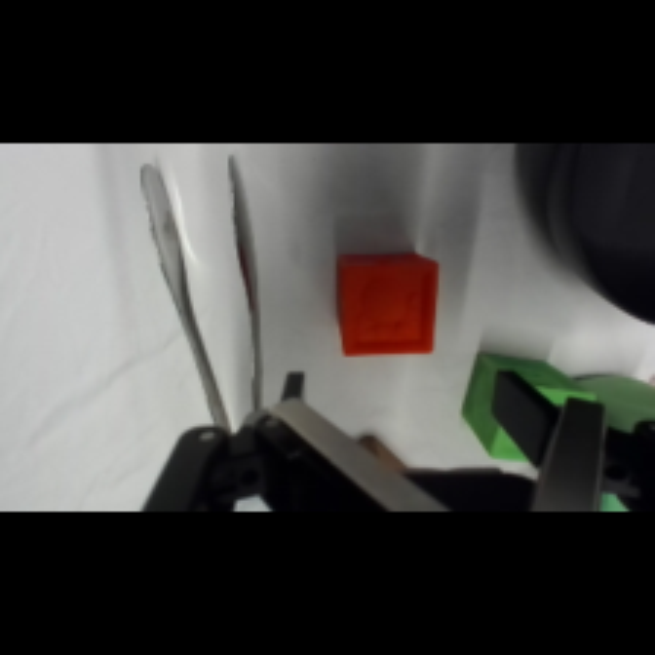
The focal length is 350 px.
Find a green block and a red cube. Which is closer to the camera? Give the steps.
Green block: pixel (483, 404), depth ~ 25.6 cm
Red cube: pixel (387, 305), depth ~ 21.0 cm
Comparison: 21.0 < 25.6
Closer to the camera: red cube
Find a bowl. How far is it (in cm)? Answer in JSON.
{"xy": [592, 211], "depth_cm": 24.2}
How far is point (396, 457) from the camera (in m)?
0.30
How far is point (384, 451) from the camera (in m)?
0.29
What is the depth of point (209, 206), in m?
0.24
